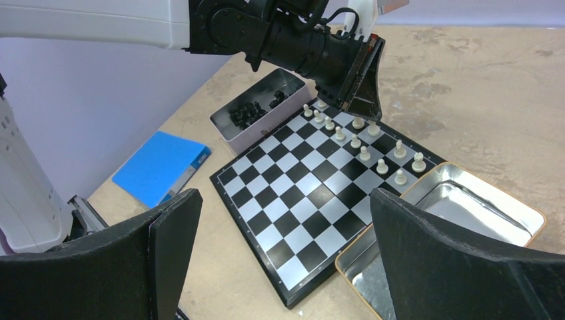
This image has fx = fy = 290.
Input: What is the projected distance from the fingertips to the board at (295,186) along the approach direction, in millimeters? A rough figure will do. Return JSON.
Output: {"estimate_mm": 174}
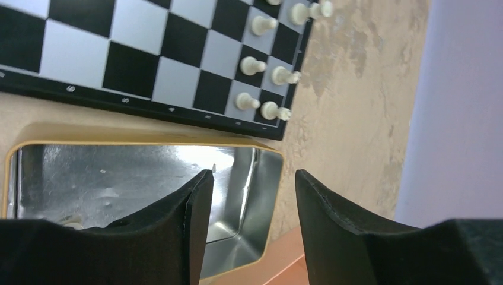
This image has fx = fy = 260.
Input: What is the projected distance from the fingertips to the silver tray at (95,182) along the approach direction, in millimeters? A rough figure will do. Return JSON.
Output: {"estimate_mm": 18}
